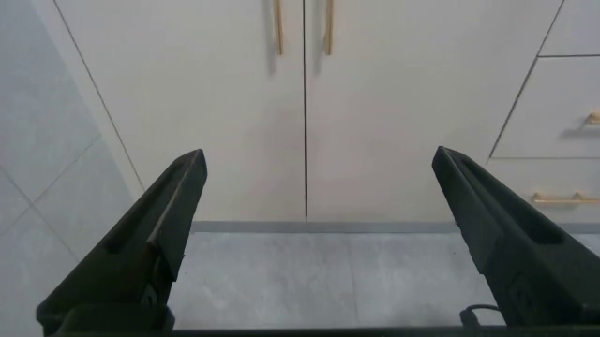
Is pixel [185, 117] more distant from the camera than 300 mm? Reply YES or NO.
YES

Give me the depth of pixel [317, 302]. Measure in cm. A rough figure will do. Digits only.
75

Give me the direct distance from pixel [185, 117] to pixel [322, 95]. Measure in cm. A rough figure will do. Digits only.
28

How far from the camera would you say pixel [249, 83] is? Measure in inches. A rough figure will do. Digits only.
22

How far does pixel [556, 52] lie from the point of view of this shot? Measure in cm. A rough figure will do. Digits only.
52

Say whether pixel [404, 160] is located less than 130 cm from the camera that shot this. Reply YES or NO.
YES

